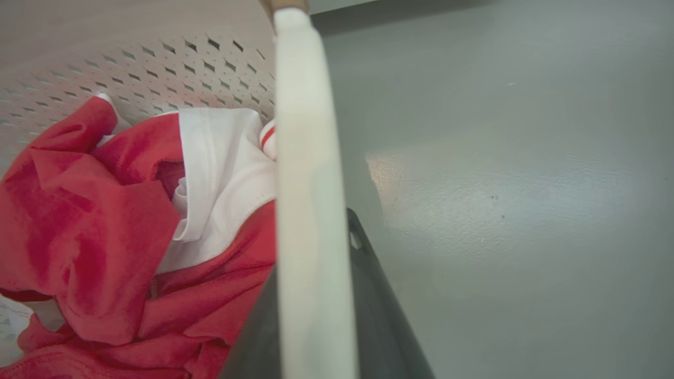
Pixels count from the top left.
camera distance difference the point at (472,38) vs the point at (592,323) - 3.8 centimetres
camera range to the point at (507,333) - 19.3 centimetres
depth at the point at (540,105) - 20.1 centimetres
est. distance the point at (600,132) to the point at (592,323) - 14.3 centimetres
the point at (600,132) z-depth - 18.9 centimetres
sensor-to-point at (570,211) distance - 19.0 centimetres
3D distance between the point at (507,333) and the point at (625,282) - 9.0 centimetres
